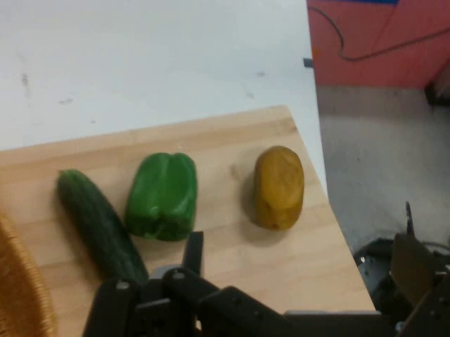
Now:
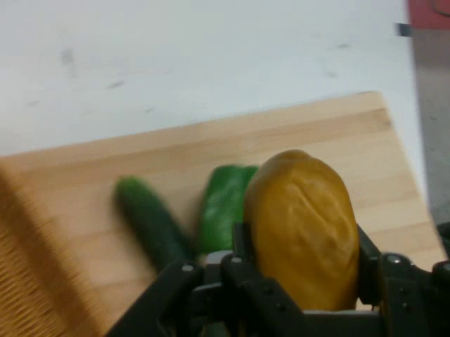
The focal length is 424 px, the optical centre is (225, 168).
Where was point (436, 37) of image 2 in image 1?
[359, 91]
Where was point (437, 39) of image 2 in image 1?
[360, 93]
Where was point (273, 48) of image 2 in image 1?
[200, 74]
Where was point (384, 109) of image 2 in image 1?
[290, 119]
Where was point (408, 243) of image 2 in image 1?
[313, 223]
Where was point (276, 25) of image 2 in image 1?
[203, 56]
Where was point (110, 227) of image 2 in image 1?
[51, 215]
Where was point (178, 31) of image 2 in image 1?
[119, 60]
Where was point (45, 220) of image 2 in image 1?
out of view
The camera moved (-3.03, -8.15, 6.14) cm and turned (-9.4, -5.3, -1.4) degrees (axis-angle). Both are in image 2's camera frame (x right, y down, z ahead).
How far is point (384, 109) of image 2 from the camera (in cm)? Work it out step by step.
Same point in image 1: (290, 119)
Lens distortion: small
Corrected for the turn = (290, 119) rotated by (9.4, 5.3, 1.4) degrees = (336, 47)
Parallax in y = 47 - 109 = -62 px
Pixels from centre = 47 - 168 = -121 px
Depth = (focal length * move down - pixels from centre * move ahead) / parallax = (424 * (-8.15) - (-121) * 6.14) / (-62) = (-3455.6 - (-742.94)) / (-62) = -2712.66 / (-62) = 43.8 cm
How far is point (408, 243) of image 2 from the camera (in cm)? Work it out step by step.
Same point in image 1: (313, 223)
Lens distortion: small
Corrected for the turn = (313, 223) rotated by (9.4, 5.3, 1.4) degrees = (353, 156)
Parallax in y = 156 - 243 = -87 px
Pixels from centre = 156 - 168 = -12 px
Depth = (focal length * move down - pixels from centre * move ahead) / parallax = (424 * (-8.15) - (-12) * 6.14) / (-87) = (-3455.6 - (-73.68)) / (-87) = -3381.92 / (-87) = 38.9 cm
